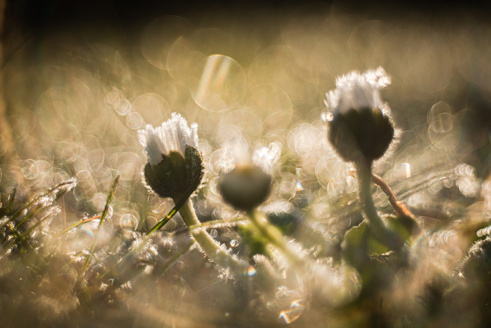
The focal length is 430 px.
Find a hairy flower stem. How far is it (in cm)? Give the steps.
Pixel: (371, 209)
Opposite edges: (356, 162), (390, 248)
Apparent size = sqrt((390 - 356)^2 + (248 - 162)^2) = 92 px
Physical size ≈ 1.2 cm
Distance = focal length * physical size / apparent size = 430 * 1.2 / 92 = 5.6 cm
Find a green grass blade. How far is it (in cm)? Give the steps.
Pixel: (101, 223)
Opposite edges: (82, 273), (118, 175)
Apparent size = sqrt((118 - 82)^2 + (273 - 175)^2) = 104 px
Physical size ≈ 1.4 cm
Distance = focal length * physical size / apparent size = 430 * 1.4 / 104 = 5.8 cm
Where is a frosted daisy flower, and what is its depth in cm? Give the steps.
Pixel: (359, 116)
Opposite edges: (358, 73), (359, 160)
Apparent size = sqrt((359 - 358)^2 + (160 - 73)^2) = 87 px
Physical size ≈ 1.2 cm
Distance = focal length * physical size / apparent size = 430 * 1.2 / 87 = 5.9 cm
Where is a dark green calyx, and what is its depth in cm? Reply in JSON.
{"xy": [361, 134], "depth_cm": 5.8}
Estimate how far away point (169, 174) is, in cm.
6.4
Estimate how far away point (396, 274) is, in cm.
4.8
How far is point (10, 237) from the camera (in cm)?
5.6
